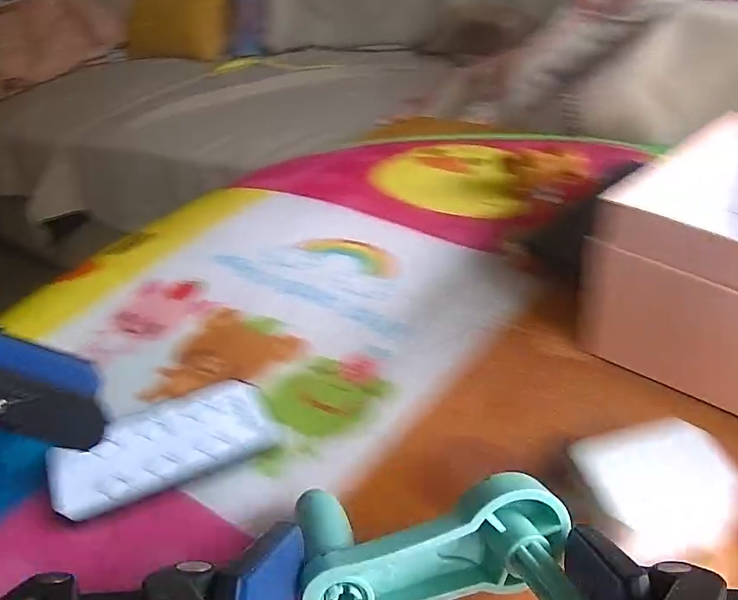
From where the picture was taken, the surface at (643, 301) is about 0.230 metres away.
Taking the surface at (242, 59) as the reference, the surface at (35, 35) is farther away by 0.365 metres.
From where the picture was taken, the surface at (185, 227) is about 0.400 metres away.
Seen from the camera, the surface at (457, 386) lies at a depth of 0.250 metres.
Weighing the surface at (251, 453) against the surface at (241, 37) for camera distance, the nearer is the surface at (251, 453).
